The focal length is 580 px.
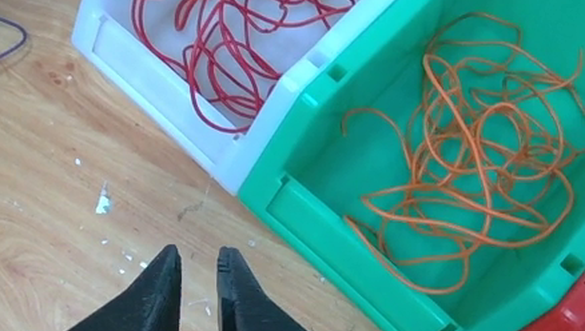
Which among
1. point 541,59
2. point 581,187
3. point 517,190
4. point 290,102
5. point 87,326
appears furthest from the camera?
point 541,59

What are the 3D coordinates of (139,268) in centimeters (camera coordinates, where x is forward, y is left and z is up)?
(28.5, 7.8, -5.3)

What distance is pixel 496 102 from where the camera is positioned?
1.051 feet

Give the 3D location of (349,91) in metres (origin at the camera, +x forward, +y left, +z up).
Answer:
(0.252, -0.024, 0.032)

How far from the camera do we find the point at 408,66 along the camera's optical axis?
1.057 ft

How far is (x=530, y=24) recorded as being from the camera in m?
0.31

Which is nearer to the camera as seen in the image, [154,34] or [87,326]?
[87,326]

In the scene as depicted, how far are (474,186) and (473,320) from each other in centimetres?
8.5

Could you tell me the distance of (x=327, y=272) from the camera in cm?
25.7

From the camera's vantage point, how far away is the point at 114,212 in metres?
0.29

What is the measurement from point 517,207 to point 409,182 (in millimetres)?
51

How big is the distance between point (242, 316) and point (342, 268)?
0.16 meters

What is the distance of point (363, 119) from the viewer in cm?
31.3

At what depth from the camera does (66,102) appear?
1.025 feet

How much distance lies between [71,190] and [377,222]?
0.16 meters

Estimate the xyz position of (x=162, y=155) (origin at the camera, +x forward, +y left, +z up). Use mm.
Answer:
(305, 71, 5)

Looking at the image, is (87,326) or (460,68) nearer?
(87,326)

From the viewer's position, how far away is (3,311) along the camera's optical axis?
27.4cm

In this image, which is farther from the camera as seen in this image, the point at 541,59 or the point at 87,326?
the point at 541,59

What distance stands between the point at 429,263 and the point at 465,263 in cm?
2.5

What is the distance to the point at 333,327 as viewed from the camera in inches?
11.09

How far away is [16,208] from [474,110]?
0.25 metres

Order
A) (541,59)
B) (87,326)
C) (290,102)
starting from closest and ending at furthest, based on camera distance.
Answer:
(87,326), (290,102), (541,59)
